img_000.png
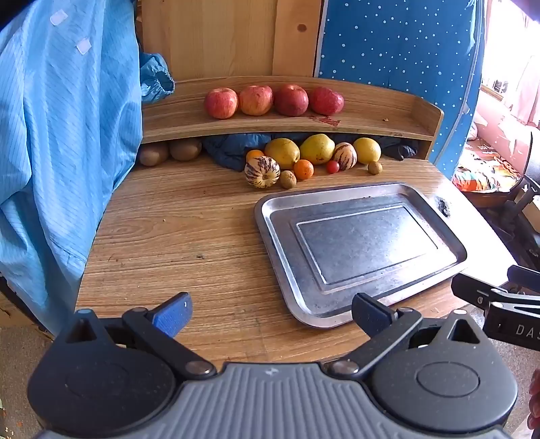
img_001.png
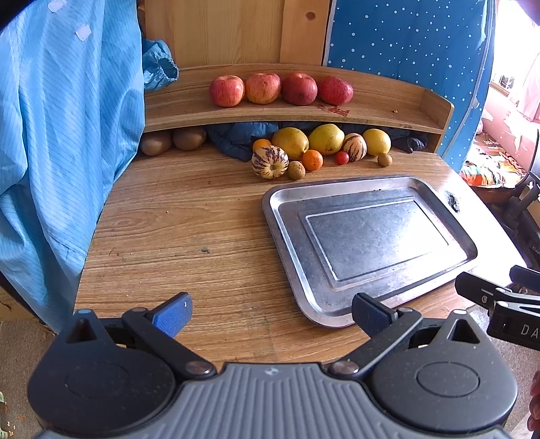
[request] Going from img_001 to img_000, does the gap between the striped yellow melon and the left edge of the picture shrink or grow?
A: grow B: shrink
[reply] B: shrink
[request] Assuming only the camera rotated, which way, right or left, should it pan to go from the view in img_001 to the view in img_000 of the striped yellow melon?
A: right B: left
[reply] A: right
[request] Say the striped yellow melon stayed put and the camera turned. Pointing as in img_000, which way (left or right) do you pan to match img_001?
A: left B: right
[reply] A: left
